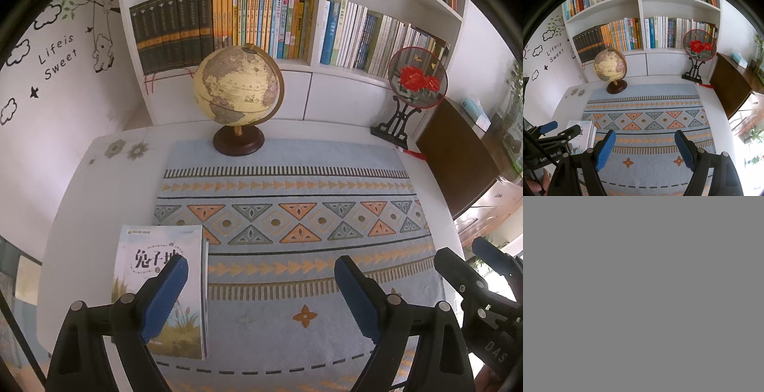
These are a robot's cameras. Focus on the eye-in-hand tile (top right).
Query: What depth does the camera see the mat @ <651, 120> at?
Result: 415 mm
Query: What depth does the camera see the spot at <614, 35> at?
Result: 427 mm
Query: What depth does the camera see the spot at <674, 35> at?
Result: 438 mm
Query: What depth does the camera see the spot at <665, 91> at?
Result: 518 mm
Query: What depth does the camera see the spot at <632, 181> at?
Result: 260 mm
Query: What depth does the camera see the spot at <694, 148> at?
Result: 77 mm
